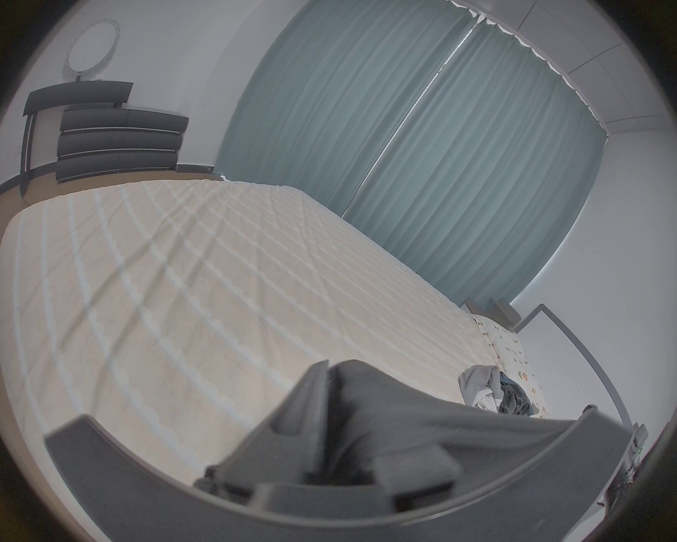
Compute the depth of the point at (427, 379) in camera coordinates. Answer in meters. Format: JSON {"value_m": 0.392}
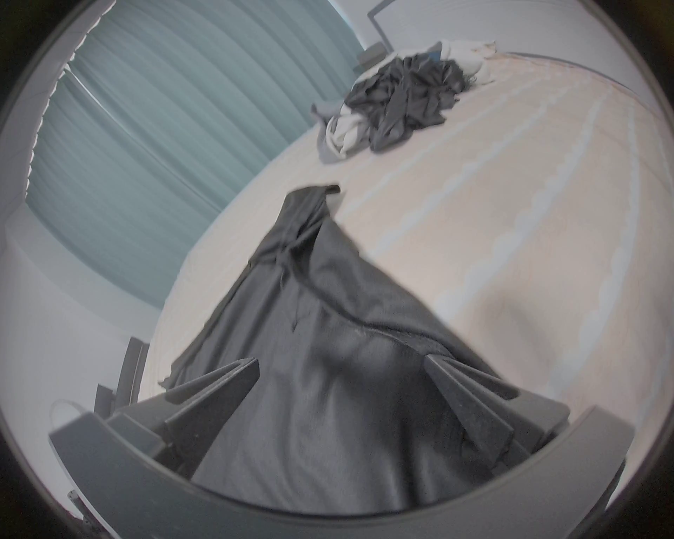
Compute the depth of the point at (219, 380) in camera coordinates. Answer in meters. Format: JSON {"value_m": 0.061}
